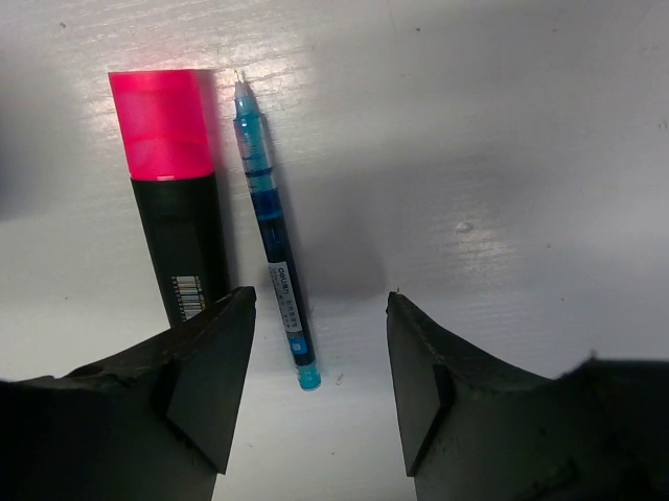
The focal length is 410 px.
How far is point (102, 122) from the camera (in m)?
0.14
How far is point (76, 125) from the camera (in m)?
0.14
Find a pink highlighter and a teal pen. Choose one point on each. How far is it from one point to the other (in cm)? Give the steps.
Pink highlighter: pixel (172, 177), depth: about 12.9 cm
Teal pen: pixel (274, 235), depth: about 14.5 cm
Difference across the image: about 3.5 cm
Depth difference = 14.5 - 12.9 = 1.6 cm
Total distance = sqrt(difference across the image^2 + depth difference^2) = sqrt(3.5^2 + 1.6^2) = 3.8 cm
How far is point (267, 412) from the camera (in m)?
0.18
